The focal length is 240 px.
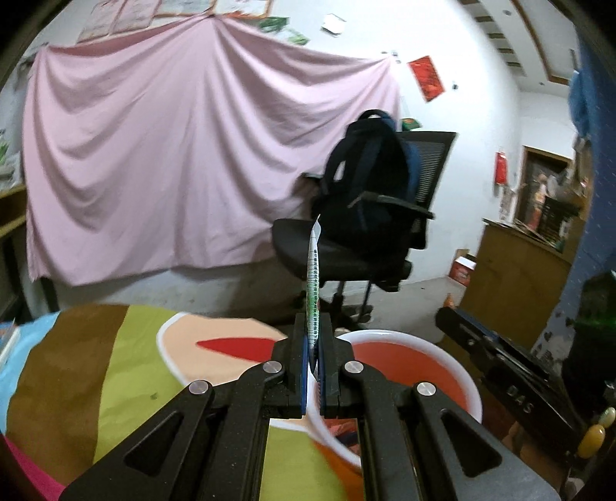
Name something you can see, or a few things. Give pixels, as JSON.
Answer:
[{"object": "wooden cabinet", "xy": [512, 278]}]

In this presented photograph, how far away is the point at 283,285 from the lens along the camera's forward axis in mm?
1250

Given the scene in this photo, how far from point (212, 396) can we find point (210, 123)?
100.0cm

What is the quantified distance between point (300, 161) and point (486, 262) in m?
0.89

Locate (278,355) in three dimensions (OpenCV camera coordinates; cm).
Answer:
(-1.3, 4.1, 9.5)

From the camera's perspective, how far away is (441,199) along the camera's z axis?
1640 millimetres

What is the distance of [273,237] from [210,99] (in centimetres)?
64.1

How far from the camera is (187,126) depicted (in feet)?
2.42

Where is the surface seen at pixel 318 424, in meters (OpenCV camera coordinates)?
(0.011, 0.187, 0.222)

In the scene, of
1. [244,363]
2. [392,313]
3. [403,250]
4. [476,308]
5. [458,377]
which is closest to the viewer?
[244,363]

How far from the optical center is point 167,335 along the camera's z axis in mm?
247

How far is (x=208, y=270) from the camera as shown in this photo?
40.80 inches

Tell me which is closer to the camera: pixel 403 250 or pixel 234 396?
pixel 234 396

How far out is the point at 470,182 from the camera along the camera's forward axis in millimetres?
1775

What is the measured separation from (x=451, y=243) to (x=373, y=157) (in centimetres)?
178.5

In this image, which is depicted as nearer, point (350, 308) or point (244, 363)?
point (244, 363)

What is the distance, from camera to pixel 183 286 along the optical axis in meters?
1.00

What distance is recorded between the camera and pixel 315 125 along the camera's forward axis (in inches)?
37.76
